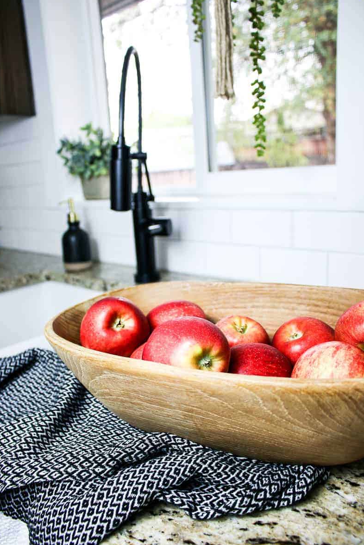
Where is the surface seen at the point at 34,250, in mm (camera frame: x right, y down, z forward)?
(-806, -123, 2498)

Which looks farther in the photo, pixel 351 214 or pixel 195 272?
pixel 195 272

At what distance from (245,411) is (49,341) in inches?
11.3

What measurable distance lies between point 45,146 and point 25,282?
706 mm

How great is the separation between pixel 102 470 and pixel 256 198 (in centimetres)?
111

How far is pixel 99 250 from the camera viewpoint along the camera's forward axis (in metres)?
2.07

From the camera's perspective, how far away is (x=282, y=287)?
75 cm

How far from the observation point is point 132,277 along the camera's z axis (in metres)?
1.69

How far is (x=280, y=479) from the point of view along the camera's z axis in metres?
0.48

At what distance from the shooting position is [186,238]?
1685 millimetres

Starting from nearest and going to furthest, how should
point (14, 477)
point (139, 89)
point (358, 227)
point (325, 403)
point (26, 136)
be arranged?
point (325, 403)
point (14, 477)
point (358, 227)
point (139, 89)
point (26, 136)

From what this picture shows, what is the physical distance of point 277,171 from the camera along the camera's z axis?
145cm

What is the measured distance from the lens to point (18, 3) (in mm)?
2083

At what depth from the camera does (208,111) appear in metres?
1.65

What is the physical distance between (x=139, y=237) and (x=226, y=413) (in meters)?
1.15

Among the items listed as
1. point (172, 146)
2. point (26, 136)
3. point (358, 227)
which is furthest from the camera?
point (26, 136)

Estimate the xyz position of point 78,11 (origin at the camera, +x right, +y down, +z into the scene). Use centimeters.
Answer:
(-47, -118, 206)

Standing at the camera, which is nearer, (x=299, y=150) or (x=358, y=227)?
(x=358, y=227)

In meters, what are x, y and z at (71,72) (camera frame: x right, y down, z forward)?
(-0.51, -0.92, 2.09)

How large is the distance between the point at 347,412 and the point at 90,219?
1787 mm

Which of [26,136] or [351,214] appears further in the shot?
[26,136]

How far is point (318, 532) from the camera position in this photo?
17.0 inches

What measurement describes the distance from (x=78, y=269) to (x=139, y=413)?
1406 mm
